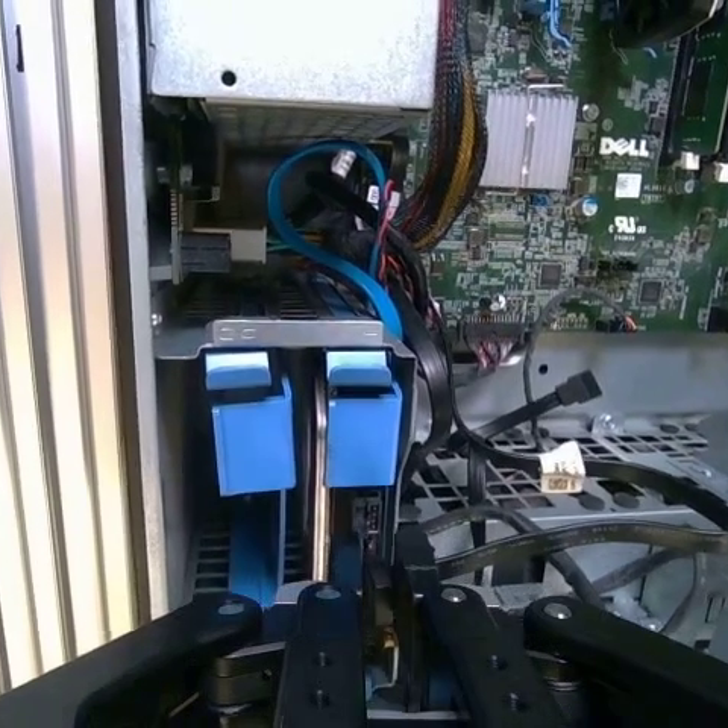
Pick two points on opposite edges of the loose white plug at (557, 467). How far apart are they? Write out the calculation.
Actual size ≈ 1.3 cm
Endpoints: (541, 468), (585, 466)
Size in the image = √((585 - 541)² + (468 - 466)²) = 44 px
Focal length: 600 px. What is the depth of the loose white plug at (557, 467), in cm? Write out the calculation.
Distance = focal length × actual size / size in the image = 600 × 1.3 / 44 = 17.7 cm
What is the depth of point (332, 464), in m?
0.17
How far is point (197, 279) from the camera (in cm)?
20.9
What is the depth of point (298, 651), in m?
0.09
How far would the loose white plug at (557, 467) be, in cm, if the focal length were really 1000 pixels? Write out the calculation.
Distance = focal length × actual size / size in the image = 1000 × 1.3 / 44 = 29.5 cm
